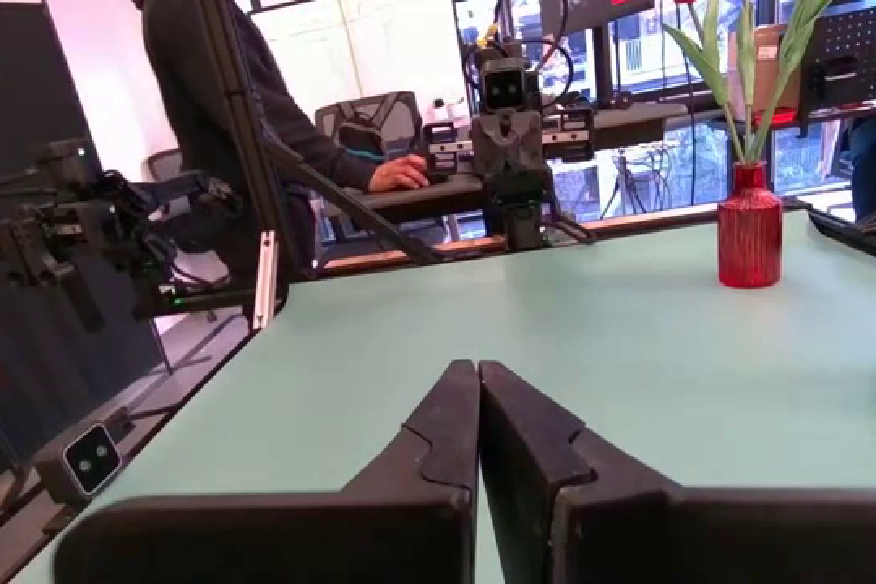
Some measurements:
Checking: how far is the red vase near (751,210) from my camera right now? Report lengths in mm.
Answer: The depth is 521 millimetres.
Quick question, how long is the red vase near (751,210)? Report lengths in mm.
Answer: My estimate is 125 millimetres.
